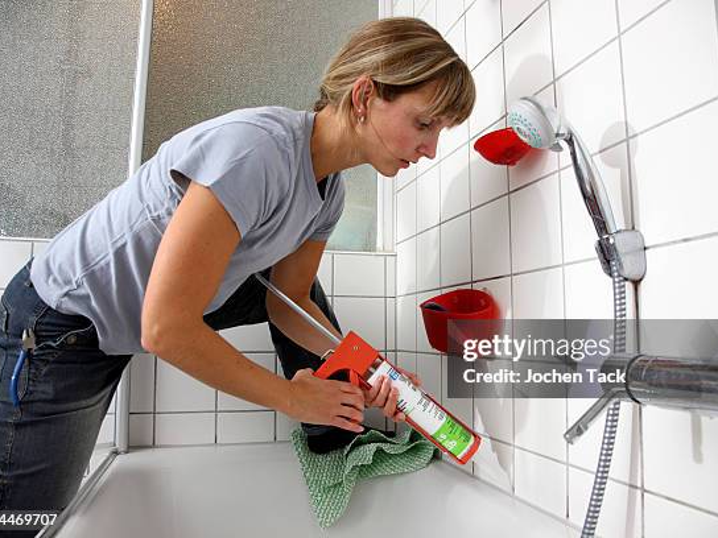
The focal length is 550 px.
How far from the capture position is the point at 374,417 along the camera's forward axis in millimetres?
1454

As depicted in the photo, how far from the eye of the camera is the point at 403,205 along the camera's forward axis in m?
1.51

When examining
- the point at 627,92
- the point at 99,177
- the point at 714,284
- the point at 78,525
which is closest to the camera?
the point at 714,284

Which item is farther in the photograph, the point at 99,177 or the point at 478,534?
the point at 99,177

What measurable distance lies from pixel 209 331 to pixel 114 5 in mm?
1232

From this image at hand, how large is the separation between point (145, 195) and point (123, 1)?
3.25ft

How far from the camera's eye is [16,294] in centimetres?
90

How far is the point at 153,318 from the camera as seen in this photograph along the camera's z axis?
0.64 m

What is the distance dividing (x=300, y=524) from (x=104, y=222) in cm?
68

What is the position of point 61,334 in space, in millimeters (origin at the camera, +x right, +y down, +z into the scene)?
(-466, 102, 871)

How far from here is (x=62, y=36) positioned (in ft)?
4.76

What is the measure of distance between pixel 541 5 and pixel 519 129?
1.04 feet

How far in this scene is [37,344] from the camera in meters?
0.87

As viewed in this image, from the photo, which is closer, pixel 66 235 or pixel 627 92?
pixel 627 92

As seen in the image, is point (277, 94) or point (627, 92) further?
point (277, 94)

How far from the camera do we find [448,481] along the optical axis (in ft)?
3.41

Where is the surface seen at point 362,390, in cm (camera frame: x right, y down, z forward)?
(1, 19, 84)

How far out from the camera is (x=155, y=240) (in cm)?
80

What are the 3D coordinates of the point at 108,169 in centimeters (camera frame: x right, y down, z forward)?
(-65, -26, 143)

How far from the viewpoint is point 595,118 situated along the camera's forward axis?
2.39 feet

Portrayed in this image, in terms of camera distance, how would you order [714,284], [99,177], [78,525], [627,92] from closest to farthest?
[714,284] < [627,92] < [78,525] < [99,177]

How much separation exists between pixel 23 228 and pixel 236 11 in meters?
0.82

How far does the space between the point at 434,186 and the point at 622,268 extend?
70cm
